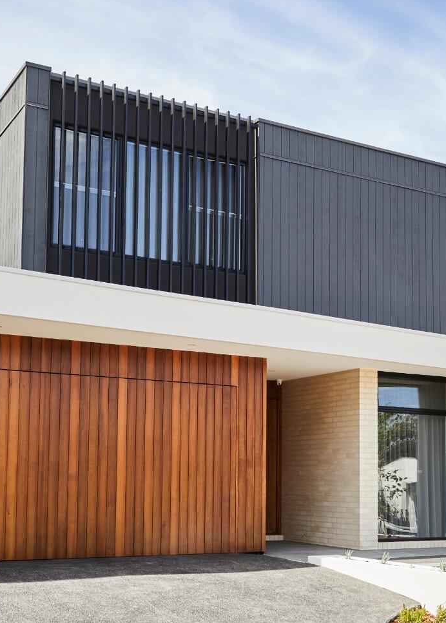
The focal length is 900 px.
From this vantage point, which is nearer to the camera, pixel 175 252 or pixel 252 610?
pixel 252 610

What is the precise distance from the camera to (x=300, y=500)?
50.6 feet

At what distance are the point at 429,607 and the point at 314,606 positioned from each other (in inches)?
49.0

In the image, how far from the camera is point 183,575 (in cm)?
1028

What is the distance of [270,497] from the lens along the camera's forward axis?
16.1m

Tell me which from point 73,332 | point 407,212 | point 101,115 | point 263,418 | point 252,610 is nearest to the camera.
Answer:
point 252,610

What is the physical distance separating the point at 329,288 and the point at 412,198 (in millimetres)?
3048

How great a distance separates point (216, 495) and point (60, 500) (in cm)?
232

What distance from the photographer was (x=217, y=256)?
55.2ft

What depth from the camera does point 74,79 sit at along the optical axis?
1567cm

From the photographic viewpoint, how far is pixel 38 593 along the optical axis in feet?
28.2

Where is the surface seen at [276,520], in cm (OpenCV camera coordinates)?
(94, 365, 1595)

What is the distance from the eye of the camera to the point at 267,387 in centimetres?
1646

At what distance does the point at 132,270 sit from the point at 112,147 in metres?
2.21

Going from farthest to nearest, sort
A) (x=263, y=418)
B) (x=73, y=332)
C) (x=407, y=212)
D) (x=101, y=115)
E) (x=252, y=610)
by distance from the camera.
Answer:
(x=407, y=212), (x=101, y=115), (x=263, y=418), (x=73, y=332), (x=252, y=610)

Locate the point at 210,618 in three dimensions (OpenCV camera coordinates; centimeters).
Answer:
(-12, 281, 834)

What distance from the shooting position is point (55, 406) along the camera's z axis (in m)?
11.3

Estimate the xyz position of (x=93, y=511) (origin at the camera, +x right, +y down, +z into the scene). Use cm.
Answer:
(-165, 255, 1154)

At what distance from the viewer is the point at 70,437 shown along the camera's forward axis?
1142 centimetres

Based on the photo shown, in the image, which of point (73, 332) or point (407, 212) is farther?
point (407, 212)

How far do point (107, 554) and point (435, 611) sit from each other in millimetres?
4263

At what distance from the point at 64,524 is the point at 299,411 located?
5549 millimetres
